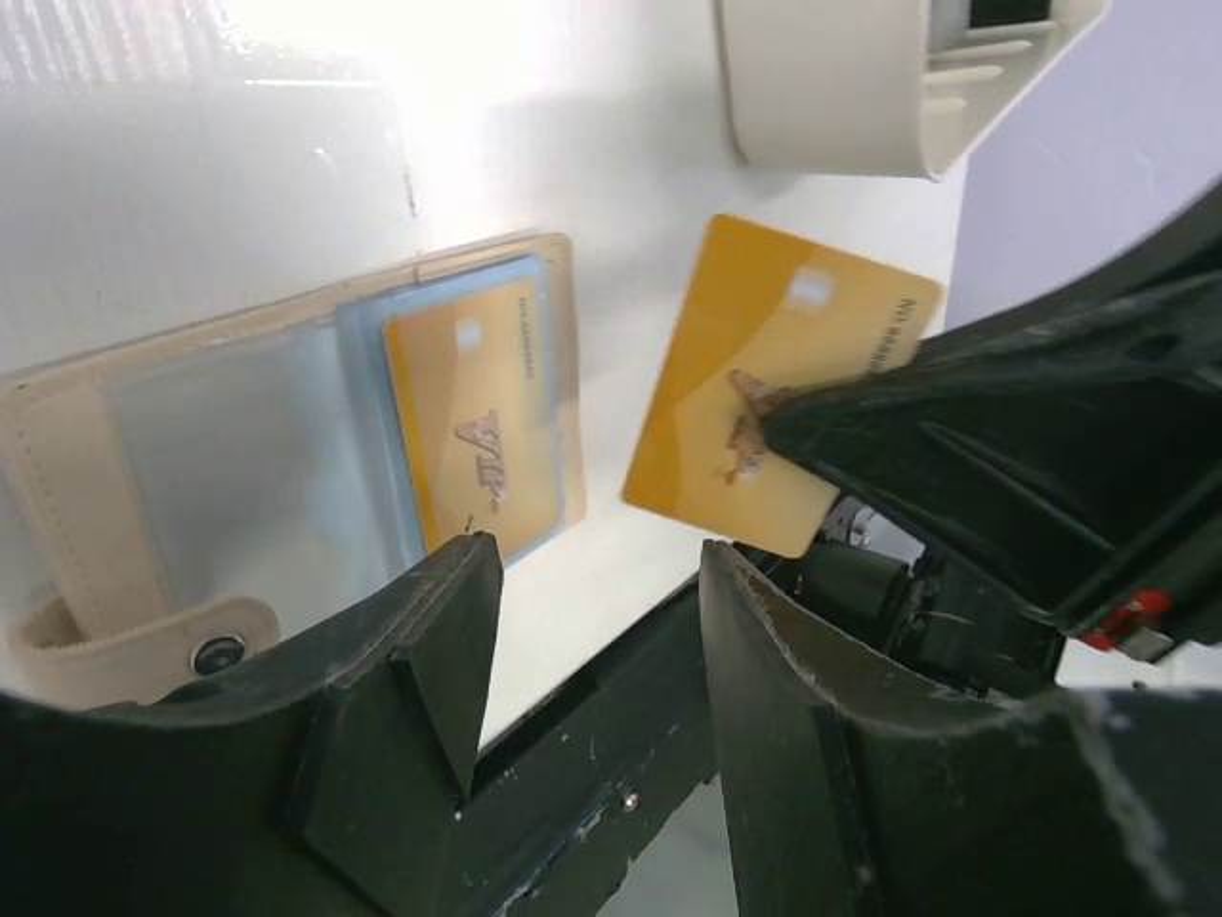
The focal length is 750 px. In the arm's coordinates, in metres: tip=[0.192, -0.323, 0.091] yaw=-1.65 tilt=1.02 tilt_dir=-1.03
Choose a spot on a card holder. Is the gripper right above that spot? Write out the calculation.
Card holder: pixel (214, 478)
Going straight down, the gripper lands at: (366, 461)
Offset right in the image: about -0.037 m
Offset up in the image: about 0.007 m (as if seen from straight overhead; perspective puts the point's pixel below the landing spot)
Image right, in the arm's axes = (cos(yaw), sin(yaw)) = (cos(-1.65), sin(-1.65)) = (-0.079, -0.997)
Image up, in the arm's axes = (-sin(yaw), cos(yaw)) = (0.997, -0.079)
Move = offset right * image right + offset up * image up = -0.037 * (-0.079, -0.997) + 0.007 * (0.997, -0.079) = (0.010, 0.036) m
Goal = tip + move = (0.192, -0.323) + (0.010, 0.036) = (0.202, -0.287) m
Length of the move = sqrt(0.010^2 + 0.036^2) = 0.037 m
Lined up (within 0.02 m)? 0.037 >= 0.02, so no
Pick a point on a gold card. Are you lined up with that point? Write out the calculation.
Gold card: pixel (478, 411)
Going straight down, the gripper lands at: (366, 461)
Offset right in the image: about 0.039 m
Offset up in the image: about 0.005 m
Image right, in the arm's axes = (cos(yaw), sin(yaw)) = (cos(-1.65), sin(-1.65)) = (-0.079, -0.997)
Image up, in the arm's axes = (-sin(yaw), cos(yaw)) = (0.997, -0.079)
Move = offset right * image right + offset up * image up = 0.039 * (-0.079, -0.997) + 0.005 * (0.997, -0.079) = (0.002, -0.039) m
Goal = tip + move = (0.192, -0.323) + (0.002, -0.039) = (0.194, -0.362) m
Length of the move = sqrt(0.002^2 + (-0.039)^2) = 0.039 m
Lined up (within 0.02 m)? 0.039 >= 0.02, so no
